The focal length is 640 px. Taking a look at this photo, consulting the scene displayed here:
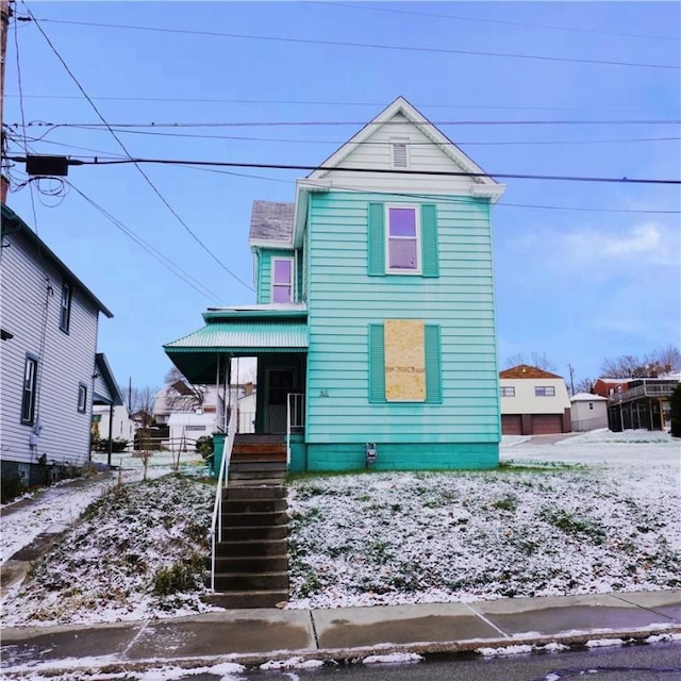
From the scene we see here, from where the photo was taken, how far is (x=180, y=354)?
43.9 ft

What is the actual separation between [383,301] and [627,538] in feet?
22.8

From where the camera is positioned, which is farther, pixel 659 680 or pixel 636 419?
pixel 636 419

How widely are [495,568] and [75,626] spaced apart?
491 centimetres

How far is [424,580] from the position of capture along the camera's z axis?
25.6 feet

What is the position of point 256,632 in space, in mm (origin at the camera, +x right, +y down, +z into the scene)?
(-825, 2885, 6348)

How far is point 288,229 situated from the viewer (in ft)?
64.7

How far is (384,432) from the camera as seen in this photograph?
13.5 meters

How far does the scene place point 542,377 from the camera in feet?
167

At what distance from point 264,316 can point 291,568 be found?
7072mm

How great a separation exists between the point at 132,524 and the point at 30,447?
840 cm

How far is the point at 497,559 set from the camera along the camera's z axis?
8.27m

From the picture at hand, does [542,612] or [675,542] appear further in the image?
[675,542]

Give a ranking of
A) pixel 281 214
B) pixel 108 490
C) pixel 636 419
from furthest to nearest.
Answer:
pixel 636 419
pixel 281 214
pixel 108 490

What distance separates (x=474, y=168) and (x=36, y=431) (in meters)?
12.5

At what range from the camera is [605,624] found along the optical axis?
639 cm

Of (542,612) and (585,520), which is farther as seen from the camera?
(585,520)

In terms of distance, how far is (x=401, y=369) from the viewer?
539 inches

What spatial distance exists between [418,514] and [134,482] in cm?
578

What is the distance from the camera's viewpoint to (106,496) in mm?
10453

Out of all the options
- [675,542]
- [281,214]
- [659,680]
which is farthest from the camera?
[281,214]

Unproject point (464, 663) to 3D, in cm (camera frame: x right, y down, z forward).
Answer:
(107, 278, 554)

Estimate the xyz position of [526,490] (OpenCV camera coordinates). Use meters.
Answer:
(3.05, 2.45, 10.55)
